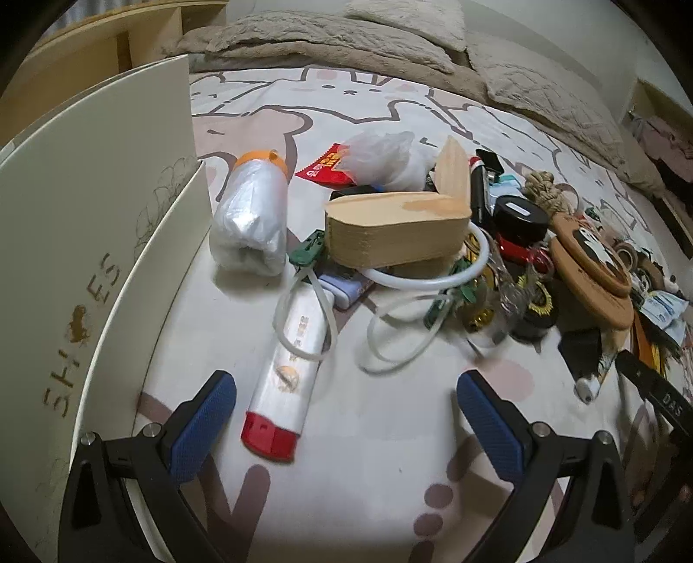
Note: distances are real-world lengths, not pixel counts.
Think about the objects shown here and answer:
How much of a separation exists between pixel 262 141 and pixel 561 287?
31.3 centimetres

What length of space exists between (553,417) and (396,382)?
4.08 inches

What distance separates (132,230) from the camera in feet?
0.28

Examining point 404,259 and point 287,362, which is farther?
point 404,259

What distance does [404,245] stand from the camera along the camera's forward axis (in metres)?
0.13

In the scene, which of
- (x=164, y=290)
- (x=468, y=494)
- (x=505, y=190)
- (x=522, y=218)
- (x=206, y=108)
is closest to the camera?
(x=468, y=494)

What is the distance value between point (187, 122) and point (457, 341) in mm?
189

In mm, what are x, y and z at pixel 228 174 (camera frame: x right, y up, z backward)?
(-104, 111, -206)

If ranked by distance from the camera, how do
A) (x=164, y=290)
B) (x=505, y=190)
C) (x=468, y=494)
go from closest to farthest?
(x=468, y=494) < (x=164, y=290) < (x=505, y=190)

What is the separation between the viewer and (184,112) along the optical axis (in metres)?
0.09

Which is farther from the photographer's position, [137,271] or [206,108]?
[206,108]

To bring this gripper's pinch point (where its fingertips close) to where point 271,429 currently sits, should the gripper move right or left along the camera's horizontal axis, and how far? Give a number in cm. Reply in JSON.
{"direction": "left", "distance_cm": 2.8}

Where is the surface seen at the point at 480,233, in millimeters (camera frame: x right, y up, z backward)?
(81, 37, -139)

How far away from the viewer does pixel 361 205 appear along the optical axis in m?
0.13

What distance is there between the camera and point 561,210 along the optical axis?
0.19 metres

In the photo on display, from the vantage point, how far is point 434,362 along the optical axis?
0.412 feet

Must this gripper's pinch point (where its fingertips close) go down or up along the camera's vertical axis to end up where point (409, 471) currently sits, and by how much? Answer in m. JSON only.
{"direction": "down", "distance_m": 0.041}

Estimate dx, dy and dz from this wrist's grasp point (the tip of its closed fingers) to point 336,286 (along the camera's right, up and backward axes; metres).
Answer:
(-0.004, 0.040, -0.005)

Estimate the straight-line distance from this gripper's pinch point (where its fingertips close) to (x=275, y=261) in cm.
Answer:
6.3

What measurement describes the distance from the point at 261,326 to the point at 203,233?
80mm

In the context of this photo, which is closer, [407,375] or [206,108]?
[407,375]

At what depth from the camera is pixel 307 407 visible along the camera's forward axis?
105 mm

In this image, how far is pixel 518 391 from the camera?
0.386 feet

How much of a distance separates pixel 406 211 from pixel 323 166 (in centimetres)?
12.4

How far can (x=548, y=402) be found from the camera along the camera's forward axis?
4.45 inches

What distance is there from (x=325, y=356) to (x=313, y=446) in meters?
0.04

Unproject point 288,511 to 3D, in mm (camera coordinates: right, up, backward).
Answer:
(-22, -87, -80)
